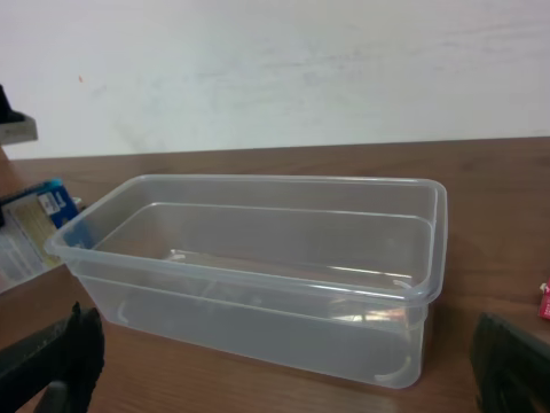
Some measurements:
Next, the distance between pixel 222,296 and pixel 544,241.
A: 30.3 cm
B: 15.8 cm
A
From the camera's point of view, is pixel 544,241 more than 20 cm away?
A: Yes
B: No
A
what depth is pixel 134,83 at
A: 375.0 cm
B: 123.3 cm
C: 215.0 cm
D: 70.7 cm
D
